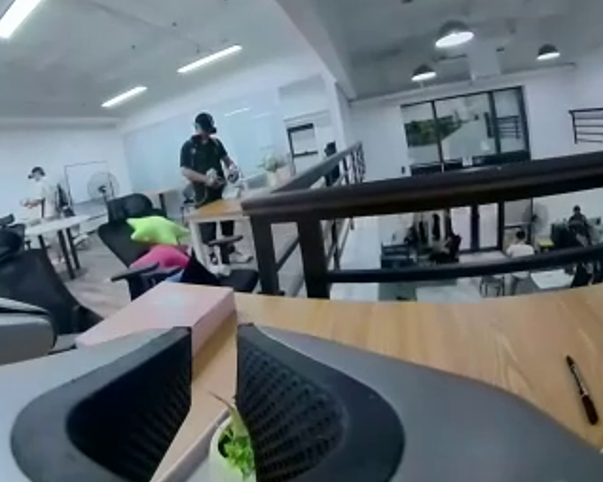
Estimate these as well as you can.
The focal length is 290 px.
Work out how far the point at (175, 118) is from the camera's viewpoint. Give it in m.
5.167
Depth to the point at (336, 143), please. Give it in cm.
479.6
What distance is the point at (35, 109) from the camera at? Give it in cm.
355.9
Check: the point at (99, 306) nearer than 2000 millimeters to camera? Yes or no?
No.
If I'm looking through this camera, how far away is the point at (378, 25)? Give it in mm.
4637
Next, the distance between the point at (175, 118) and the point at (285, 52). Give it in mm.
2624
